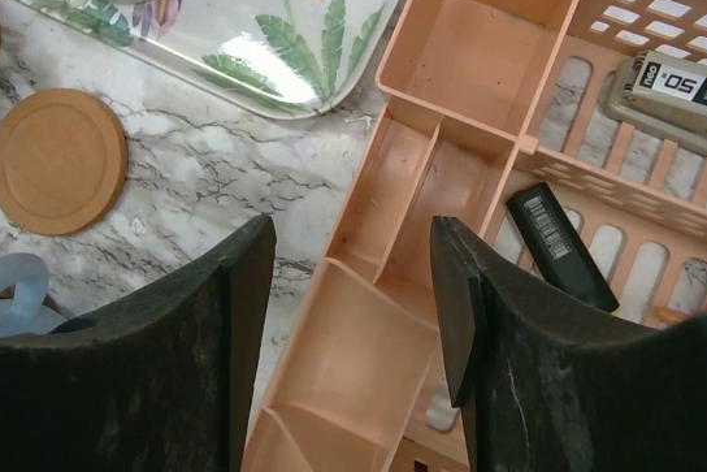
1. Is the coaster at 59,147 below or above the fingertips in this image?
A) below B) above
B
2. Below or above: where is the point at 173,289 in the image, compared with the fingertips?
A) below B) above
A
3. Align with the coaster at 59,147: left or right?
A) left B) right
A
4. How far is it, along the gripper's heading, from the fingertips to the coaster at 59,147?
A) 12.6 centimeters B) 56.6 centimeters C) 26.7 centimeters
A
